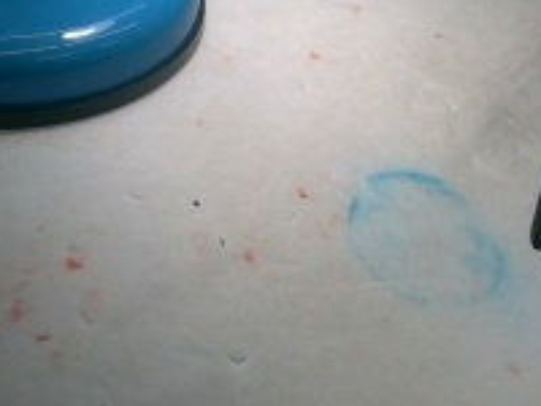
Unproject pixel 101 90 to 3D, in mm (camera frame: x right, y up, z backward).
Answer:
(-54, 36, -182)

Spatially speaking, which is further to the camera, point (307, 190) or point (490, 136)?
point (490, 136)

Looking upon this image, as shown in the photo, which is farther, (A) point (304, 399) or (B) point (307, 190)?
(B) point (307, 190)

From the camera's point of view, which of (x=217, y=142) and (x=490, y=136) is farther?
(x=490, y=136)

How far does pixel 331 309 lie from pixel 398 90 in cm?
10.1

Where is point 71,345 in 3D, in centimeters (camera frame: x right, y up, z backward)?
(-4.6, -3.3, -13.5)

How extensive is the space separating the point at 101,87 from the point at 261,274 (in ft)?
0.261

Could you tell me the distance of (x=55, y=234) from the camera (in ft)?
0.505

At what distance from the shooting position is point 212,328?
0.475 ft

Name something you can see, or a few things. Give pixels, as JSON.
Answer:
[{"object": "faint blue ring", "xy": [428, 239]}]

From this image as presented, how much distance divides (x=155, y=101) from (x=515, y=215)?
0.120 metres

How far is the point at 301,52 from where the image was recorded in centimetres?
22.7

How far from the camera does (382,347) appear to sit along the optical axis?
0.151 metres

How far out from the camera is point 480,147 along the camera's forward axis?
0.682ft

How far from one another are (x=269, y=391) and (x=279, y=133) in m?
0.088

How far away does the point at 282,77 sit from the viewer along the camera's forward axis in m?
0.215

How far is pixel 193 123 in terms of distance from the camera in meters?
0.191

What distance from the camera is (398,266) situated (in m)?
0.168
